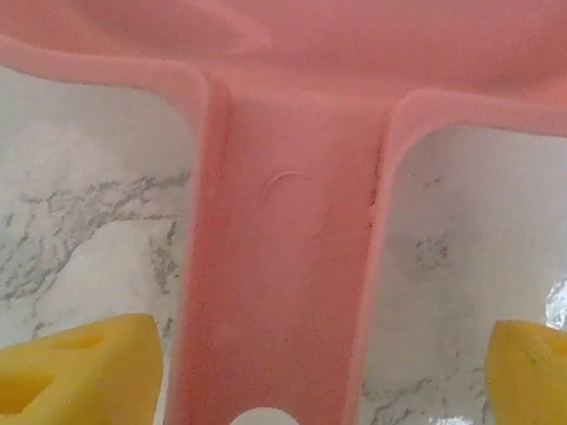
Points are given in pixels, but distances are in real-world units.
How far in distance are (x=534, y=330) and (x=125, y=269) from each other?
7.9 centimetres

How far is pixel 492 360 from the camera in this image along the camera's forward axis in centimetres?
9.5

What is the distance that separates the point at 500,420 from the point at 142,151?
0.083 metres

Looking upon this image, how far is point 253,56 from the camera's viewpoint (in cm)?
9.9

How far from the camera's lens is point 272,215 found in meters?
0.076

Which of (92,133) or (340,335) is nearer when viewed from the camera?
(340,335)

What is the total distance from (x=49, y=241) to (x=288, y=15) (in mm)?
67

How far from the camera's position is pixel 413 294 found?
0.105 m

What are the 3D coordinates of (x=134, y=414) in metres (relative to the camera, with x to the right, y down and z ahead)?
(-0.023, 0.032, 0.088)

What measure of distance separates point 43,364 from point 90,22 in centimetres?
6.2

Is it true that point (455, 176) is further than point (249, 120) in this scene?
Yes

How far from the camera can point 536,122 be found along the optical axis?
6.4 cm

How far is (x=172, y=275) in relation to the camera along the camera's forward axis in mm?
111

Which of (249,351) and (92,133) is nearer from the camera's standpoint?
(249,351)

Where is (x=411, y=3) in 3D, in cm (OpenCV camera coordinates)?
(2.4, -3.9, 9.5)

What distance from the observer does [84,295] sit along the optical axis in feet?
0.376

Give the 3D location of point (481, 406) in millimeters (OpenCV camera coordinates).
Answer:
(40, 39, 107)

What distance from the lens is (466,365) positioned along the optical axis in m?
0.106

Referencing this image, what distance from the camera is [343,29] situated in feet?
0.319

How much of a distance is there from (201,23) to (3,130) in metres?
0.047

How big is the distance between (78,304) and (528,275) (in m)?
0.091
